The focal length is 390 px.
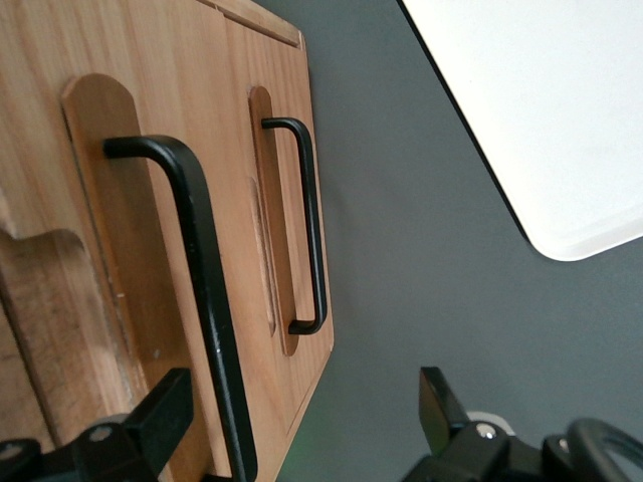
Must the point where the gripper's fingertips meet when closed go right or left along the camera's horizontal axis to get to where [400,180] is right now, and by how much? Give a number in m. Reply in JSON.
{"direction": "right", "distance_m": 0.082}

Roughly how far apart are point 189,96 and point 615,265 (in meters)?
0.38

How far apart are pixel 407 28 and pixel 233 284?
27.1cm

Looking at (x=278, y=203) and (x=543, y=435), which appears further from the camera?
(x=543, y=435)

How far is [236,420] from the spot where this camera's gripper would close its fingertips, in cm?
3.5

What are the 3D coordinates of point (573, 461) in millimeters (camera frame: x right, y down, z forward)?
(54, 48, 83)

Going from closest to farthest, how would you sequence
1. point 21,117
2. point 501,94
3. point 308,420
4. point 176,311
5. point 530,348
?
point 21,117, point 176,311, point 501,94, point 530,348, point 308,420

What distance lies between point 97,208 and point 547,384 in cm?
44.3

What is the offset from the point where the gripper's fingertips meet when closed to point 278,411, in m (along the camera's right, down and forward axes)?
(-0.027, 0.077, 0.141)

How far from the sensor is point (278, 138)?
0.29 m

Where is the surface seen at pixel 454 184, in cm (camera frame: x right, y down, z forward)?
(12.2, -5.4, 36.8)

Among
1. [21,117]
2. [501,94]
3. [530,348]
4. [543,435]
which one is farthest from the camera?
[543,435]

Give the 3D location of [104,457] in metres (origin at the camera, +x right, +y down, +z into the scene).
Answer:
(-0.050, 0.049, 0.086)

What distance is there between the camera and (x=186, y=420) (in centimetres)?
13.4

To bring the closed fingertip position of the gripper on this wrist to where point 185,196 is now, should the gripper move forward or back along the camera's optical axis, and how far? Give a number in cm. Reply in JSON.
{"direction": "back", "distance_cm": 2.5}

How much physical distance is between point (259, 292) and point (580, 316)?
314mm

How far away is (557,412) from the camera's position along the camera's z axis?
41.0 centimetres

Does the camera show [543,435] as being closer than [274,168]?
No

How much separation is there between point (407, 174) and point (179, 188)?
0.929ft

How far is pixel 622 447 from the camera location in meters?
0.10

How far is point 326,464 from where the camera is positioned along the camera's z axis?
52.8cm

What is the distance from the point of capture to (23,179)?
0.11 m

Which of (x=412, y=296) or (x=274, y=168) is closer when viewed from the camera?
(x=274, y=168)

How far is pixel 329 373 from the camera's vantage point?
0.48 metres

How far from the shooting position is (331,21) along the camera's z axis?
354 mm

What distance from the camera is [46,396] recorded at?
0.398 ft

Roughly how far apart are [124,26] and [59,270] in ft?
0.31
